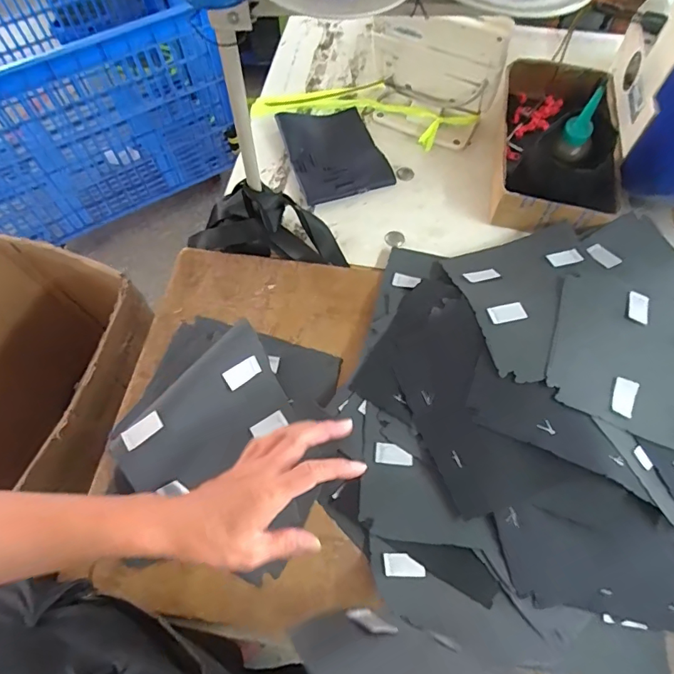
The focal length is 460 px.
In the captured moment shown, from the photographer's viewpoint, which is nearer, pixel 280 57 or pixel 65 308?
pixel 280 57

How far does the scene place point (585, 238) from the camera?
0.556 meters

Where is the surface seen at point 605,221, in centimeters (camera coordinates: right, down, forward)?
(32.1, -13.8, 55.3)

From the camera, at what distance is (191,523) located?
1.042ft

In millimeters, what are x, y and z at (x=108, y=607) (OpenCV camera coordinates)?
(-187, 221, 377)

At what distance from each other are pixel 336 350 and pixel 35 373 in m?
0.826

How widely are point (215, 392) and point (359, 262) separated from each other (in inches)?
9.89

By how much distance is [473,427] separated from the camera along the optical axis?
44.9 centimetres

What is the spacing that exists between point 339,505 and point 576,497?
0.728ft

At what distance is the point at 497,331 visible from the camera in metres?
0.474

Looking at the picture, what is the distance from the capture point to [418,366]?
1.587 ft

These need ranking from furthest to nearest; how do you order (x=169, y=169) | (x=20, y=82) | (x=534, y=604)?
(x=169, y=169)
(x=20, y=82)
(x=534, y=604)

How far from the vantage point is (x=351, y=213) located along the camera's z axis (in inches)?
24.62

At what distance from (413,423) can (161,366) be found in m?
0.289

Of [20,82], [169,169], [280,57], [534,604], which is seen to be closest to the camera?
[534,604]

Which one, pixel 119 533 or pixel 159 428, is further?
pixel 159 428

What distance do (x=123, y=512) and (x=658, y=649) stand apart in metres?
0.461

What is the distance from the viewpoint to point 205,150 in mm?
1561

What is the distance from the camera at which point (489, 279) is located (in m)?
0.530

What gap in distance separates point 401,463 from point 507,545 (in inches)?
4.63

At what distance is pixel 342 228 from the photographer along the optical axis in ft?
2.015

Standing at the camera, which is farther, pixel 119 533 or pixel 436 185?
pixel 436 185

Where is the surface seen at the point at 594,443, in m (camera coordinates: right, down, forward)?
(0.233, 0.097, 0.419)
